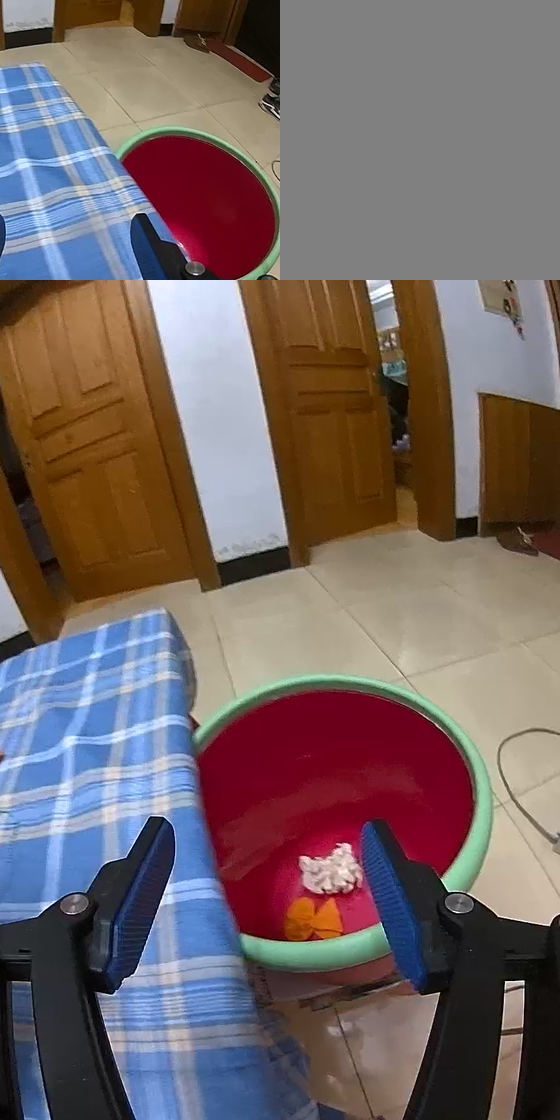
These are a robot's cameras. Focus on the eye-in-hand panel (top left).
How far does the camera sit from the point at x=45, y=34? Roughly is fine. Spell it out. One hundred sixty-nine centimetres
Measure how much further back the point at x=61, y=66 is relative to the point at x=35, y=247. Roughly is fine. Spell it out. One hundred thirty-three centimetres
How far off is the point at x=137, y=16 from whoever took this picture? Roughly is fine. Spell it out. Two hundred thirty-four centimetres
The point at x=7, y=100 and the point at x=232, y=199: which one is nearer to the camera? The point at x=7, y=100
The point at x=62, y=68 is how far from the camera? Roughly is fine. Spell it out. One hundred fifty centimetres
